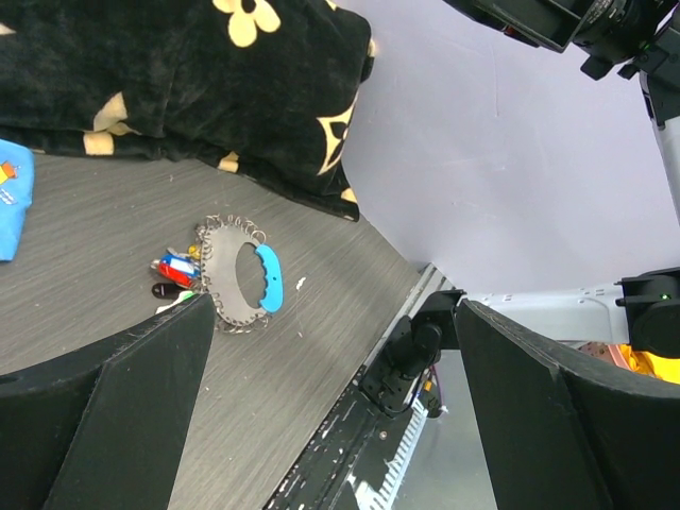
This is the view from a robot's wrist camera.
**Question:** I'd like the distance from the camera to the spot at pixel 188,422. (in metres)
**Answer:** around 0.126 m

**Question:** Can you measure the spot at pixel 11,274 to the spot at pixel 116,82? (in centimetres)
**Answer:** around 24.9 cm

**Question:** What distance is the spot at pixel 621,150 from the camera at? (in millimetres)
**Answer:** around 681 mm

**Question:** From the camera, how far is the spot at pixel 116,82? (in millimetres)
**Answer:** around 494 mm

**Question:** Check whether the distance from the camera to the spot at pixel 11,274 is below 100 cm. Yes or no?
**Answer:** yes

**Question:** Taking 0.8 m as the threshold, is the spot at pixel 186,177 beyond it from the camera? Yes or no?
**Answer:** no

